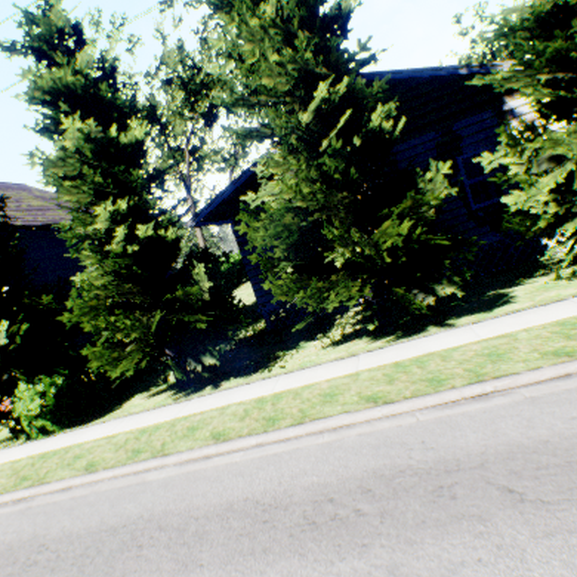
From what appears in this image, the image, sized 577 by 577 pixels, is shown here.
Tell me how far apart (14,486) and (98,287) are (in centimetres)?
461

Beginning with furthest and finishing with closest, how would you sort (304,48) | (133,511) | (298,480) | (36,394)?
(36,394) → (304,48) → (133,511) → (298,480)

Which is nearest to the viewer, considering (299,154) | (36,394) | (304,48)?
(304,48)

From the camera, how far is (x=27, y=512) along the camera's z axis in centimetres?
760

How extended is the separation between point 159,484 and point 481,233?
11405mm

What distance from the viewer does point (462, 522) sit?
4195 millimetres

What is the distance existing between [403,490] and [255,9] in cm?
922

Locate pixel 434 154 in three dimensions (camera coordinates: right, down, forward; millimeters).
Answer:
(4181, -3889, 14143)

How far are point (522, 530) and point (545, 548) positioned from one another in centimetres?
25

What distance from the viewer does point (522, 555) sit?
365cm

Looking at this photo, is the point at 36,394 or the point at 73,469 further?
the point at 36,394

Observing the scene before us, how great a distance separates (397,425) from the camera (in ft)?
21.3

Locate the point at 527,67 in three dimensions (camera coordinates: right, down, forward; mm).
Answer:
(5204, -4858, 10848)

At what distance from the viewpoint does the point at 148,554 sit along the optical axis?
5217 mm

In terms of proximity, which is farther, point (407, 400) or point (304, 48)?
point (304, 48)

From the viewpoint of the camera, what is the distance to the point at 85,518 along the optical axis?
6664mm

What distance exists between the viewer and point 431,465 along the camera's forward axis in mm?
5260

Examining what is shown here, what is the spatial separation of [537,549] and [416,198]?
7.42 m

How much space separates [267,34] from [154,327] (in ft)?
21.8

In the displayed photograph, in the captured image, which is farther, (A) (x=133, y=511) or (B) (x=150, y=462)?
(B) (x=150, y=462)

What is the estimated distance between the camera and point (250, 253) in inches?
612

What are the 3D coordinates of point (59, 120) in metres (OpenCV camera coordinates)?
(-5.73, -4.18, 11.48)

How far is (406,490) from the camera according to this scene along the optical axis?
194 inches
